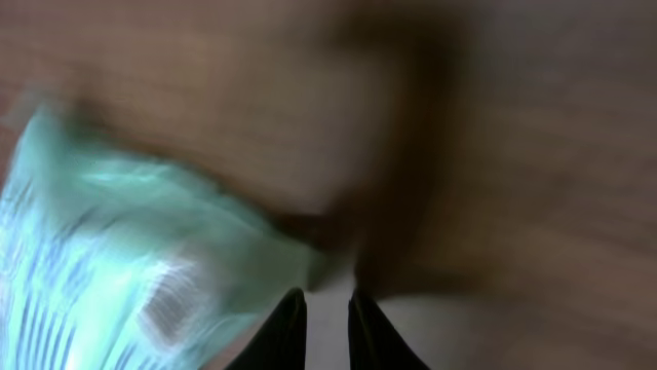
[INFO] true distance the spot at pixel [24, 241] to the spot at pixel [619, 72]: 17.7cm
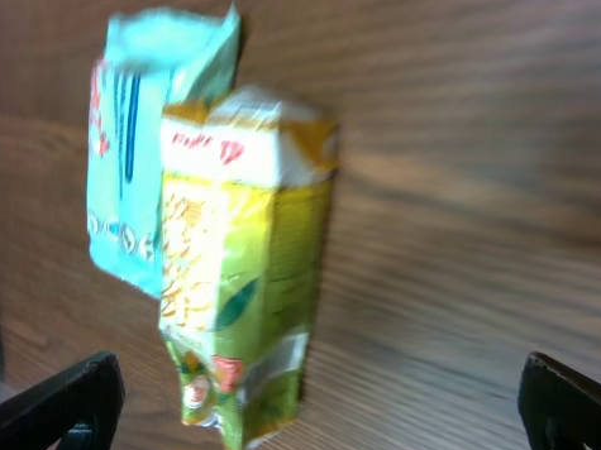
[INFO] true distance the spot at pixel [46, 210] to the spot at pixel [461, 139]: 27.7cm
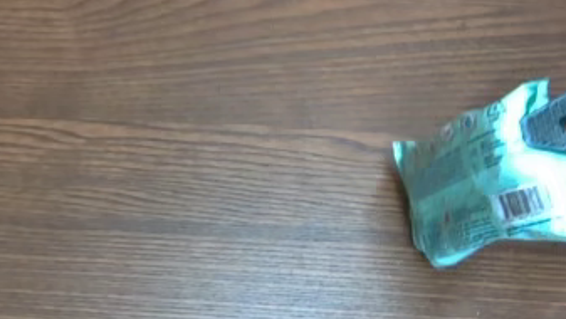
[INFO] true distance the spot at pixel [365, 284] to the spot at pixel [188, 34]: 22.3cm
